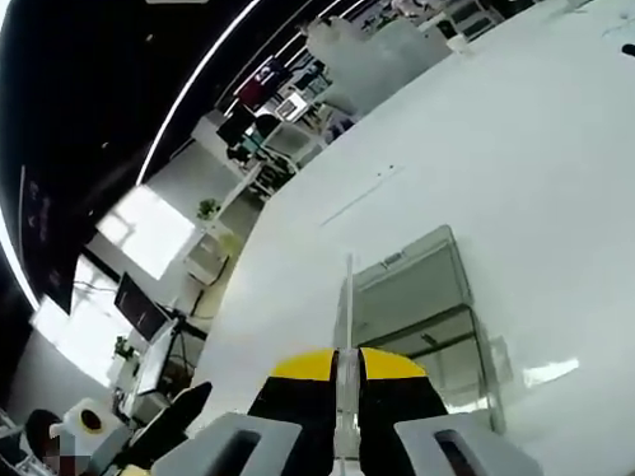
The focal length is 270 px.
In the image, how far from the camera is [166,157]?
5.368 meters

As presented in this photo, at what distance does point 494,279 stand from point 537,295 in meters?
0.054

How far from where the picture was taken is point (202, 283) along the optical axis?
4932mm

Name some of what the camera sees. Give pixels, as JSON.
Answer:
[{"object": "thin clear divider", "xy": [348, 315]}, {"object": "clear dual guide fixture", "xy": [419, 302]}, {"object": "white table", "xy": [572, 175]}]

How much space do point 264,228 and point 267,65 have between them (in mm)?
2444

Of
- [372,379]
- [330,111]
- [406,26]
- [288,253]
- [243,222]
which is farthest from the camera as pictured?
[243,222]

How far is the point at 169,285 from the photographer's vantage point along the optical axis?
4.481 meters

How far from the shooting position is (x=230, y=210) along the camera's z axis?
4.377m

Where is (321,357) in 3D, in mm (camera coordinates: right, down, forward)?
(1, 46, 96)

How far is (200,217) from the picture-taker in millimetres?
4646

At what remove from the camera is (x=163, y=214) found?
16.251ft

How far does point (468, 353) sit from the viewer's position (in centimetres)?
20.1

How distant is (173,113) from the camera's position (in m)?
3.810

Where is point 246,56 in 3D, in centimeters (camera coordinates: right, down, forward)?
(-162.2, -387.2, 468.6)

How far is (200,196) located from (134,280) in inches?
213.11

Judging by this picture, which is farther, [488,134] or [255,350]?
[255,350]

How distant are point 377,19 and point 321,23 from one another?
3237 millimetres

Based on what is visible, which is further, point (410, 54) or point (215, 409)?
point (410, 54)
